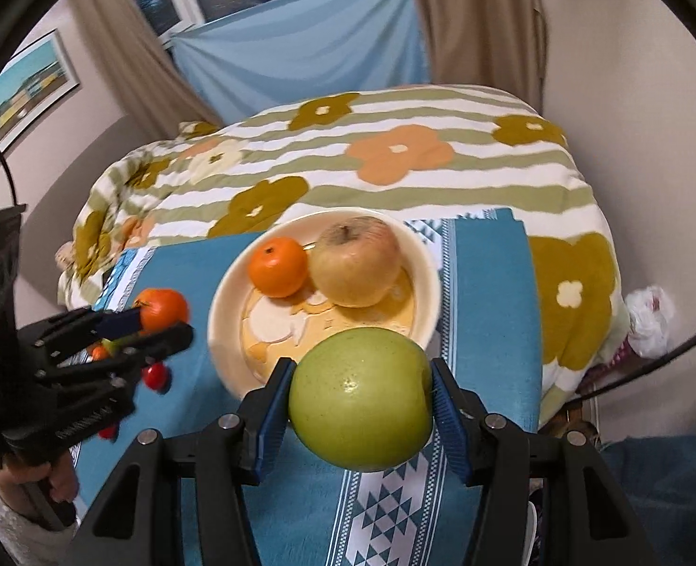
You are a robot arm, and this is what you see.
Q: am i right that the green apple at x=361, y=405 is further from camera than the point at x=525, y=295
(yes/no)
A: No.
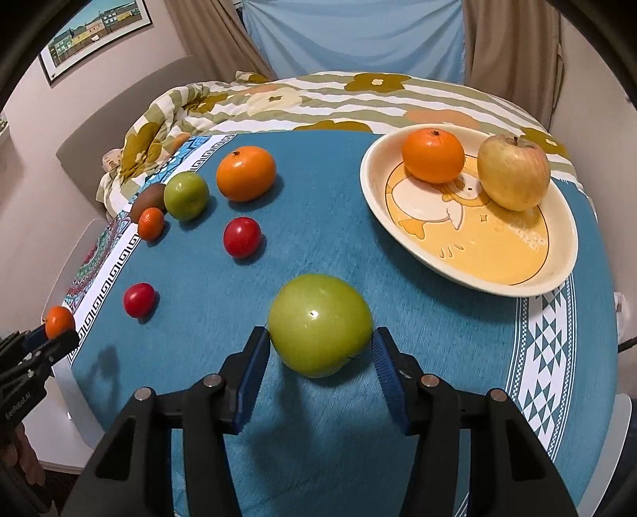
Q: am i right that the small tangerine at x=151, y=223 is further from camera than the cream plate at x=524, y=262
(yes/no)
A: Yes.
